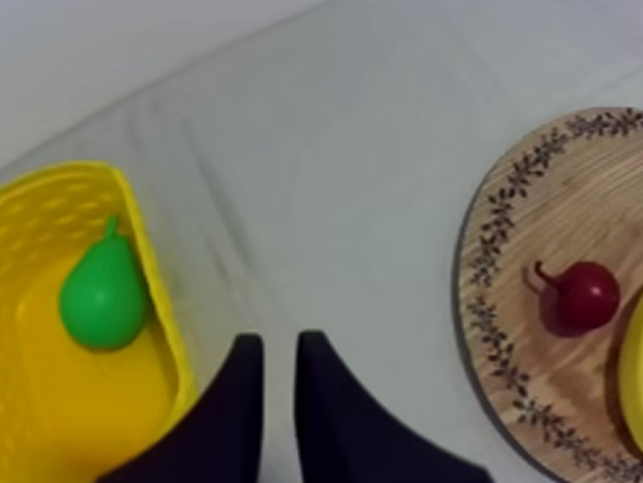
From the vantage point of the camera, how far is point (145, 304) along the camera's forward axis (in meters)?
0.392

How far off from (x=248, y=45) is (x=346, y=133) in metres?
0.143

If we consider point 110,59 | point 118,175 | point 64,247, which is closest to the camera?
point 118,175

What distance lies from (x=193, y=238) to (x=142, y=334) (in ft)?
0.304

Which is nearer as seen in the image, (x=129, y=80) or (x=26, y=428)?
(x=26, y=428)

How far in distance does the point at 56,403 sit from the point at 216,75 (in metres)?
0.334

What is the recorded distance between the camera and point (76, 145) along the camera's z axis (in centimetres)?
51.7

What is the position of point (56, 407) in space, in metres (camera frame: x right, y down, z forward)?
(-0.213, 0.136, 0.407)

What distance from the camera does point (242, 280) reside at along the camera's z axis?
0.447 metres

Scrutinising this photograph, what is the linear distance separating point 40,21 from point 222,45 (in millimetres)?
186

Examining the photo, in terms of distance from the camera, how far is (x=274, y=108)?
0.501 meters

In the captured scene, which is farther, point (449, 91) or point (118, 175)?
point (449, 91)

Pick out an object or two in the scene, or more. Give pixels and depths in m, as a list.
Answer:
- pear (102, 298): 0.371 m

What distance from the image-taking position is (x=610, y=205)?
1.413 ft

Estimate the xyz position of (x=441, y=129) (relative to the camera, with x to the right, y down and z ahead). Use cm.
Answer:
(10.4, -9.7, 47.6)

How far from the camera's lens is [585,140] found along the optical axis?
1.459 ft

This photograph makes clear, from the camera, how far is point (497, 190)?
17.10 inches

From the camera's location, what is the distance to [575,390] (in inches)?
15.06
